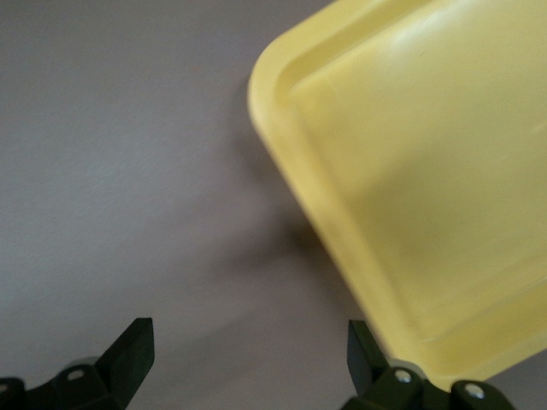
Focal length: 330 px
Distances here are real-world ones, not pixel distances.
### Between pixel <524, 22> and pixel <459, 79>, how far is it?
Approx. 2 inches.

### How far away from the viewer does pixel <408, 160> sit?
Approx. 9 inches.

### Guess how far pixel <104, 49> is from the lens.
Approx. 8 inches.

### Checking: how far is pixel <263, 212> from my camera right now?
Approx. 9 inches.

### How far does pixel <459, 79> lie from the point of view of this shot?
Approx. 9 inches.

